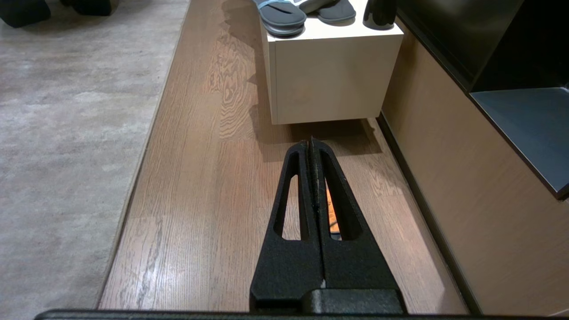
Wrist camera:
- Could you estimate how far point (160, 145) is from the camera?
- about 106.8 centimeters
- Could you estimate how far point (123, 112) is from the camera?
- about 119.2 centimeters
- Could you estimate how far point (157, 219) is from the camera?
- about 86.0 centimeters
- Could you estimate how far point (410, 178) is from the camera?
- about 93.4 centimeters
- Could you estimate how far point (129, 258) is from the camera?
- about 77.8 centimeters
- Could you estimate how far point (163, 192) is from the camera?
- about 92.5 centimeters
